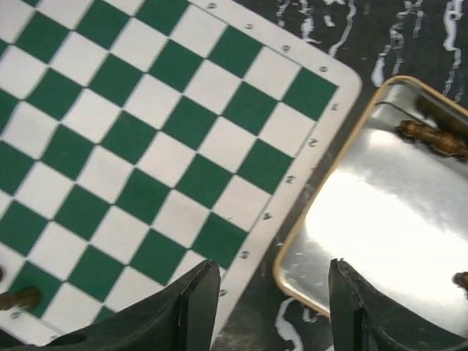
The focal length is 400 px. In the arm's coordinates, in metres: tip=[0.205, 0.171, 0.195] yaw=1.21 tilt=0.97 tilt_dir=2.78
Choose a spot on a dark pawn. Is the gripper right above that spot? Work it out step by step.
Dark pawn: at (25, 298)
Going straight down, the gripper lands at: (281, 264)
Error right in the picture ≈ -0.199 m
Error up in the picture ≈ -0.025 m
Picture right, in the arm's axes = (cos(yaw), sin(yaw)) = (cos(1.21), sin(1.21)) = (0.353, 0.936)
Picture up, in the arm's axes = (-sin(yaw), cos(yaw)) = (-0.936, 0.353)
Move = error right × picture right + error up × picture up = -0.199 × (0.353, 0.936) + (-0.025) × (-0.936, 0.353) = (-0.047, -0.195) m
Target = tip + move = (0.205, 0.171) + (-0.047, -0.195) = (0.158, -0.024) m
Distance to move = √((-0.047)² + (-0.195)²) = 0.201 m
Lined up (within 0.02 m)? 0.201 ≥ 0.02, so no
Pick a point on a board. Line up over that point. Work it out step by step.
Board: at (123, 122)
Going straight down, the gripper lands at: (281, 264)
Error right in the picture ≈ -0.133 m
Error up in the picture ≈ 0.120 m
Picture right, in the arm's axes = (cos(yaw), sin(yaw)) = (cos(1.21), sin(1.21)) = (0.353, 0.936)
Picture up, in the arm's axes = (-sin(yaw), cos(yaw)) = (-0.936, 0.353)
Move = error right × picture right + error up × picture up = -0.133 × (0.353, 0.936) + 0.120 × (-0.936, 0.353) = (-0.159, -0.082) m
Target = tip + move = (0.205, 0.171) + (-0.159, -0.082) = (0.046, 0.089) m
Distance to move = √((-0.159)² + (-0.082)²) = 0.179 m
Lined up already (within 0.02 m)? 0.179 ≥ 0.02, so no
